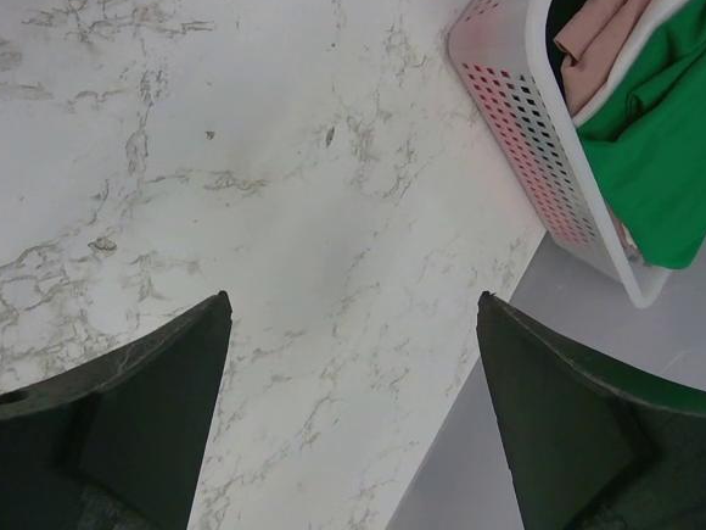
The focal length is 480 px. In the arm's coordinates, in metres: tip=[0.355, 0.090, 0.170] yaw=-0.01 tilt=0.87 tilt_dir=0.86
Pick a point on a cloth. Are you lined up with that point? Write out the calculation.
Cloth: pixel (594, 35)
Going straight down, the gripper lands at: (186, 223)
Gap right in the image ~ 0.248 m
Gap up in the image ~ 0.110 m
Image right, in the arm's axes = (cos(yaw), sin(yaw)) = (cos(-0.01), sin(-0.01)) = (1.000, -0.010)
Image up, in the arm's axes = (-sin(yaw), cos(yaw)) = (0.010, 1.000)
Move = gap right * image right + gap up * image up = 0.248 * (1.000, -0.010) + 0.110 * (0.010, 1.000) = (0.249, 0.108) m
Target = tip + move = (0.355, 0.090) + (0.249, 0.108) = (0.604, 0.198) m
Distance to move = sqrt(0.249**2 + 0.108**2) = 0.271 m
Lined up (within 0.02 m)? 0.271 >= 0.02, so no
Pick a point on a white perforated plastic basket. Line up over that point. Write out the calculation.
White perforated plastic basket: pixel (497, 39)
Going straight down, the gripper lands at: (186, 223)
Gap right in the image ~ 0.177 m
Gap up in the image ~ 0.105 m
Image right, in the arm's axes = (cos(yaw), sin(yaw)) = (cos(-0.01), sin(-0.01)) = (1.000, -0.010)
Image up, in the arm's axes = (-sin(yaw), cos(yaw)) = (0.010, 1.000)
Move = gap right * image right + gap up * image up = 0.177 * (1.000, -0.010) + 0.105 * (0.010, 1.000) = (0.178, 0.103) m
Target = tip + move = (0.355, 0.090) + (0.178, 0.103) = (0.533, 0.193) m
Distance to move = sqrt(0.178**2 + 0.103**2) = 0.206 m
Lined up before moving (within 0.02 m)? 0.206 >= 0.02, so no
